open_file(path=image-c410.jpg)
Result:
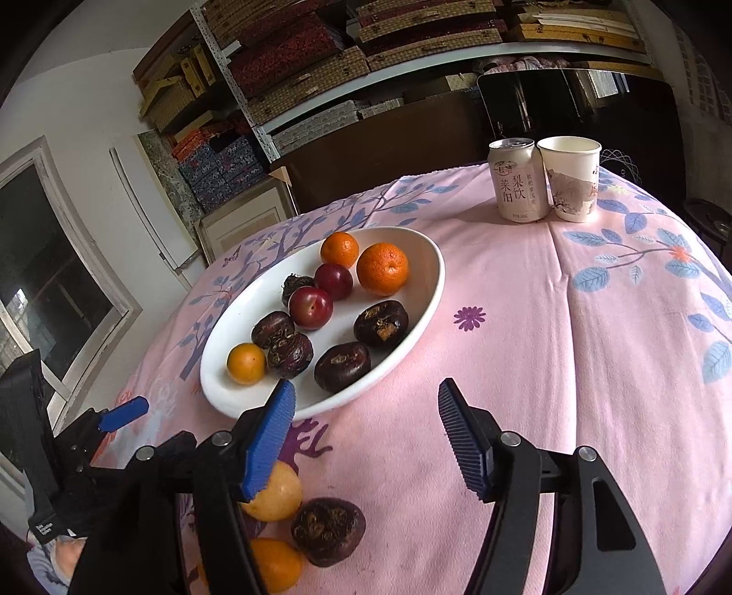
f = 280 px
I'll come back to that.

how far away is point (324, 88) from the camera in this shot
Approx. 32.7 in.
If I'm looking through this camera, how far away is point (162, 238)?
Approx. 45.5 in.
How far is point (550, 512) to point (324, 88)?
Approx. 49.0 in.
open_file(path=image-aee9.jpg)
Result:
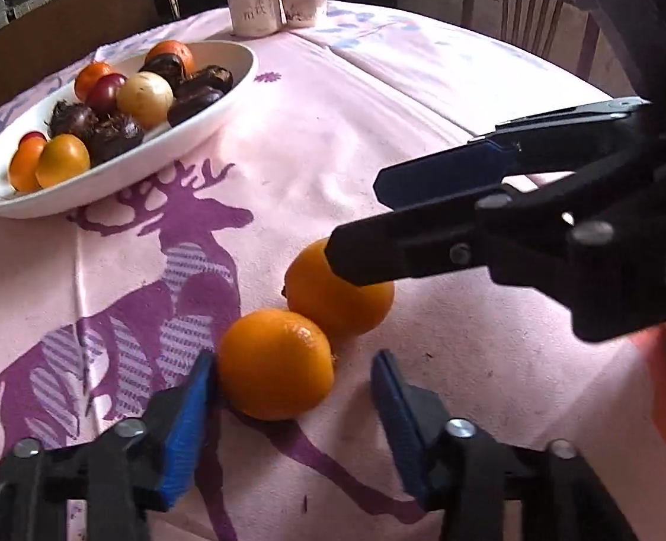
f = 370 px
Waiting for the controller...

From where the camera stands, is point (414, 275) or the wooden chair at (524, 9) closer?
Point (414, 275).
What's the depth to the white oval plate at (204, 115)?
Approx. 7.0 in.
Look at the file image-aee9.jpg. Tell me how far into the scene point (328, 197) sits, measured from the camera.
Approx. 7.3 in.
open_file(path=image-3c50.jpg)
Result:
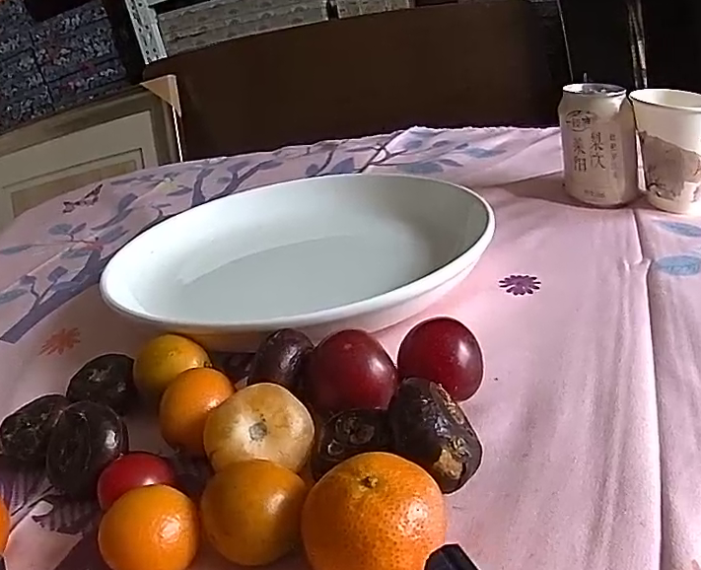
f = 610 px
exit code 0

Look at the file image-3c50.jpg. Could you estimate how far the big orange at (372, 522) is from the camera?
Approx. 6.6 in.
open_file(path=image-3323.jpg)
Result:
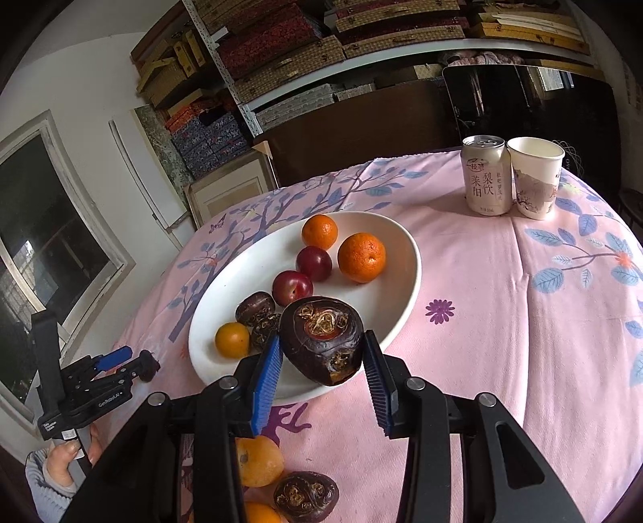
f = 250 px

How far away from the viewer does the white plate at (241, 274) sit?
Approx. 12.9 in.
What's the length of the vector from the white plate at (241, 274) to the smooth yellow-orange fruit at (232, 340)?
Approx. 5.4 in.
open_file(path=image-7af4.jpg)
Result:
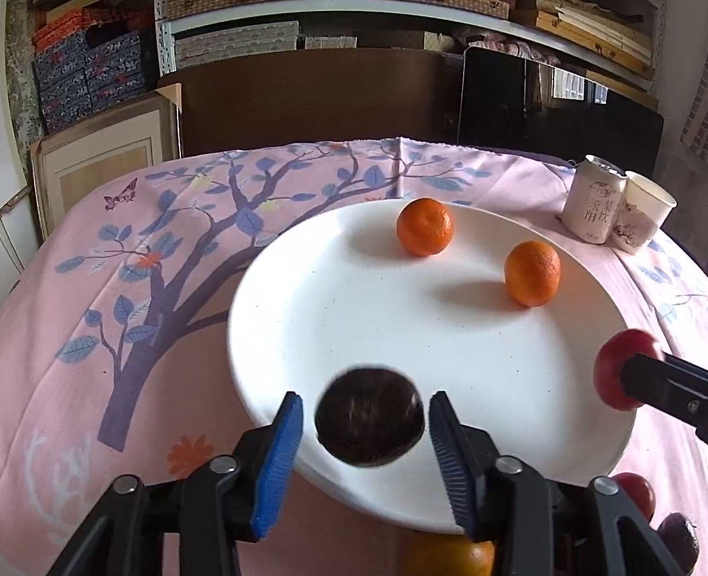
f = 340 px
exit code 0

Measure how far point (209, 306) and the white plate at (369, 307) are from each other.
Approx. 4.5 in.
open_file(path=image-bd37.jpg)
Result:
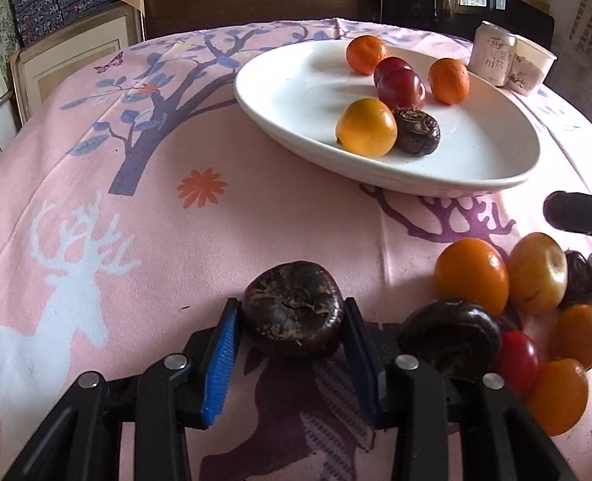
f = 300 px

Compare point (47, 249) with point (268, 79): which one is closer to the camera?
Point (47, 249).
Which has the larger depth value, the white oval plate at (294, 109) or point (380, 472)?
The white oval plate at (294, 109).
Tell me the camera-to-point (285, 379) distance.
Approx. 4.4 in.
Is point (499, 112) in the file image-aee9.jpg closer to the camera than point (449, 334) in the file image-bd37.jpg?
No.
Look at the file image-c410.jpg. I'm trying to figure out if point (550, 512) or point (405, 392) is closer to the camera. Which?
Point (550, 512).
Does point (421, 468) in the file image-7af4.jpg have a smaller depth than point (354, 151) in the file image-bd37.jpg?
Yes.
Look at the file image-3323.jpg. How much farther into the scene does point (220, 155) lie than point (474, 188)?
Approx. 40.0 in.
